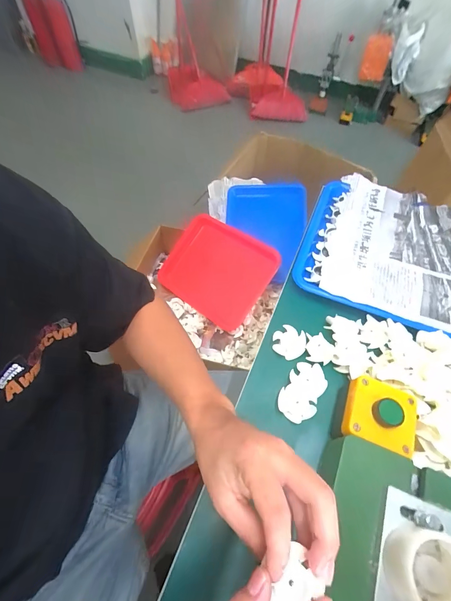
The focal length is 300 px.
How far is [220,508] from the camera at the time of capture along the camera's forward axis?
244 millimetres

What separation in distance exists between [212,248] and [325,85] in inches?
75.21

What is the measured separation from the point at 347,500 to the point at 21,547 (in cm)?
33.0

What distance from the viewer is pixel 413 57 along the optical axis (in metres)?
1.707

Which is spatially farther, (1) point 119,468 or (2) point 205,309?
(2) point 205,309

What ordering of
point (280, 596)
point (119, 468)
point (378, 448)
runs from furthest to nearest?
point (119, 468) > point (378, 448) > point (280, 596)

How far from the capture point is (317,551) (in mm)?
202

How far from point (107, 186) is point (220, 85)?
181.5 cm

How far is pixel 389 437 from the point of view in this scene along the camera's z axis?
1.003ft

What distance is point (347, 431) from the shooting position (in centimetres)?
31.2

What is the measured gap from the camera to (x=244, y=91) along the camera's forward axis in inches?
94.90

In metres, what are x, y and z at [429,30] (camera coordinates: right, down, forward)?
(1.124, -1.489, 1.653)

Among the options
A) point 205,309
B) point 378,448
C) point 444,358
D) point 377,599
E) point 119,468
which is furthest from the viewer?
point 205,309

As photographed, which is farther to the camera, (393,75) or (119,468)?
(393,75)

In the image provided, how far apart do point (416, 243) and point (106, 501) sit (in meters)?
0.597

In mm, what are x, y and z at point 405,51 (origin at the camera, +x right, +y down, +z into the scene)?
(1016, -1403, 1693)

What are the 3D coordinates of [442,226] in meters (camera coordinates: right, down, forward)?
(0.360, -0.122, 0.497)

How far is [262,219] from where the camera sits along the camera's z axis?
107.1 centimetres

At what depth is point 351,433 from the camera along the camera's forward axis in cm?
31.0

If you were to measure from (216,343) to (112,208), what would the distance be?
69.9 cm

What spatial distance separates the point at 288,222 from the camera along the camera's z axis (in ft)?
3.488

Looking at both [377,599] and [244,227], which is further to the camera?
[244,227]

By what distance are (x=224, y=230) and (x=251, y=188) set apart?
194mm
